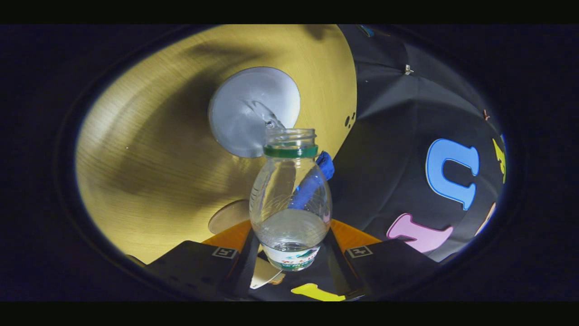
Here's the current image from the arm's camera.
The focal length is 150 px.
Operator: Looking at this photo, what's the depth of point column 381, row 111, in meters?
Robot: 0.494
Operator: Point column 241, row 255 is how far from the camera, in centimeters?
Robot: 7.3
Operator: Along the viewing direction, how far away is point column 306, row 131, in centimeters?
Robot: 8.7
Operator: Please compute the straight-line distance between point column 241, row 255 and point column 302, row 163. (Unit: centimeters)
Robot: 8.0
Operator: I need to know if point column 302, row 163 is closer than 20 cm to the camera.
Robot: yes
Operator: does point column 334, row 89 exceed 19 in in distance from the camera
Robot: no
